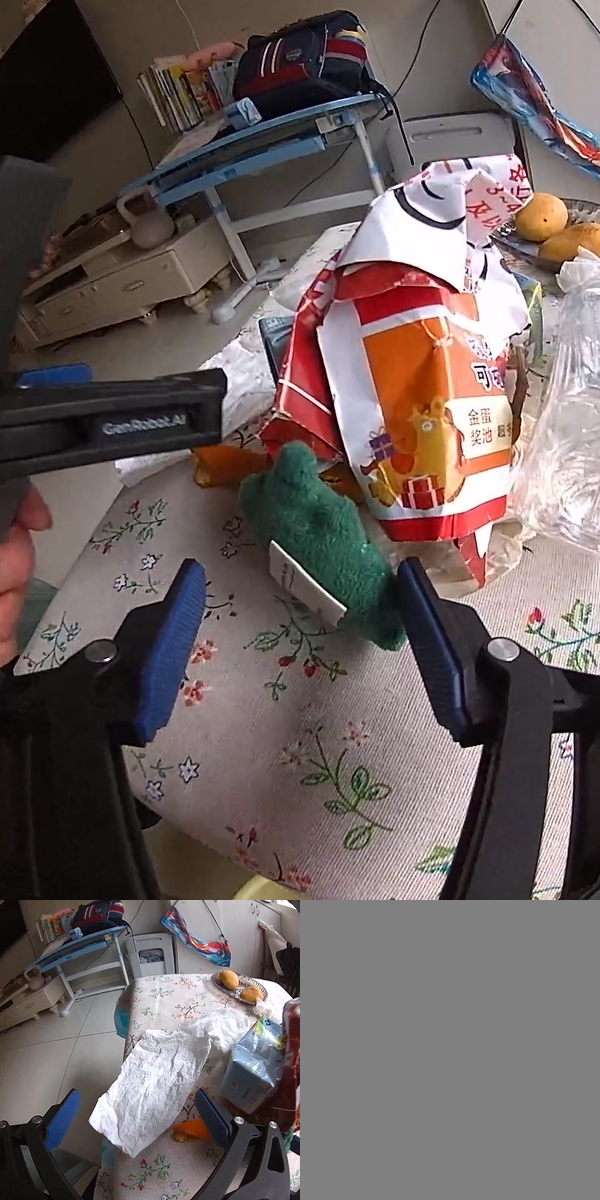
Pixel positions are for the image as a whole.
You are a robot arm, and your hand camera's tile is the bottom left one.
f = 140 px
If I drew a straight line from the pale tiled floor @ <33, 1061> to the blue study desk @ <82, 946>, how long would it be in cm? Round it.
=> approx 90 cm
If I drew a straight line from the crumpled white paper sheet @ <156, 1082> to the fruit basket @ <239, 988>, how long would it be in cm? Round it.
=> approx 31 cm
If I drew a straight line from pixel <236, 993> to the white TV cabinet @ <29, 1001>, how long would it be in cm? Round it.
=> approx 157 cm
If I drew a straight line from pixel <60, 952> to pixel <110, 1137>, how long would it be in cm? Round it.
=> approx 109 cm
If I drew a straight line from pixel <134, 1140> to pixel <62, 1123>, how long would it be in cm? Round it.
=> approx 8 cm
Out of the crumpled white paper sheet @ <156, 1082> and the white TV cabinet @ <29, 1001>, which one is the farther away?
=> The white TV cabinet lies farther out.
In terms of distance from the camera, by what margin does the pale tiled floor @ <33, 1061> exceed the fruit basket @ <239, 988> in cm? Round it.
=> The pale tiled floor @ <33, 1061> sits 52 cm further back.
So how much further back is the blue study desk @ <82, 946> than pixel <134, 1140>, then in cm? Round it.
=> 55 cm more distance.
